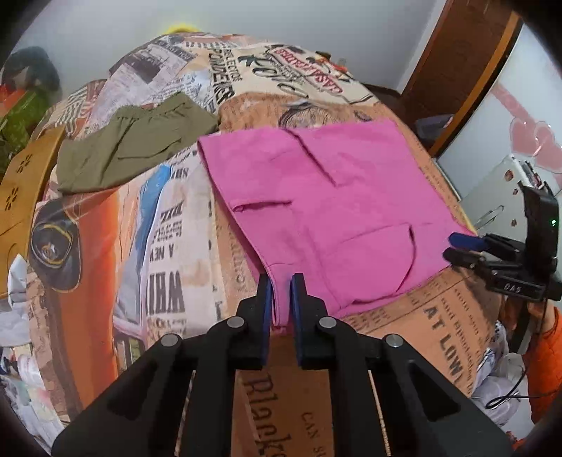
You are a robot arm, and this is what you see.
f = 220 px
Give the depth of the point at (195, 99) relative to the camera. I need it in meters. Tell me briefly. Answer: 0.398 meters or so.
From where this photo was taken, how far away is the point at (134, 258) in meters? Tell me briefly. Answer: Close to 0.155 meters.
Tell me the distance from the camera to the point at (193, 163). I need it in meters. Tell me briefly. Answer: 0.215 meters from the camera.
Quick check: how far is the point at (374, 289) from the point at (314, 190) in meters? Tell me briefly. Answer: Around 0.094 meters.
I want to know how far the point at (374, 289) is from the camera. I need it in meters. Tell me briefly. Answer: The point at (374, 289) sits about 0.132 meters away.
Find the difference in distance from the camera, the point at (395, 91) versus the point at (314, 190). I need it in meters. Tell me briefly. Answer: Estimated 1.611 meters.
